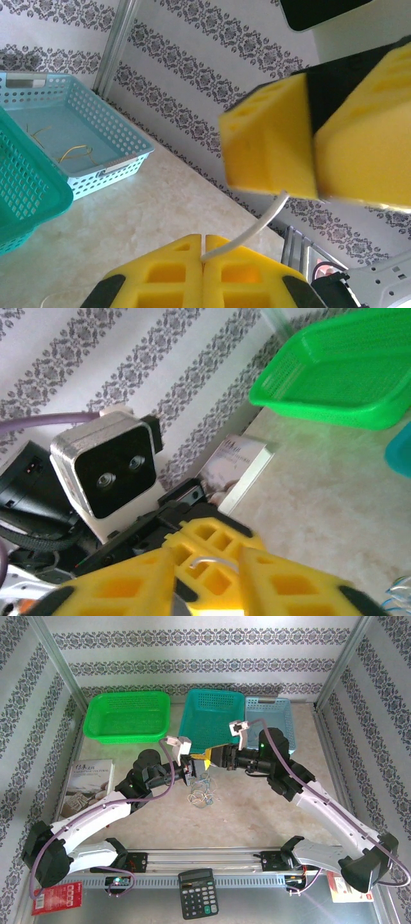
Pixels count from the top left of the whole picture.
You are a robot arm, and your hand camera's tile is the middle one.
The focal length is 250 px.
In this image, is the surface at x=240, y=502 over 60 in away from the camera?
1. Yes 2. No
2
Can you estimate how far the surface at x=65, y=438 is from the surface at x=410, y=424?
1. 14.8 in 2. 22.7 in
1
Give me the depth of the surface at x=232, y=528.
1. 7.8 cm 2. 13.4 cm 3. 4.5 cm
2
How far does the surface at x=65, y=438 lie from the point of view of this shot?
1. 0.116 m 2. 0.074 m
1
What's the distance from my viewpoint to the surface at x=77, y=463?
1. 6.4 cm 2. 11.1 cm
2
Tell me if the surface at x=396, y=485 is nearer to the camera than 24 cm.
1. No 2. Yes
1
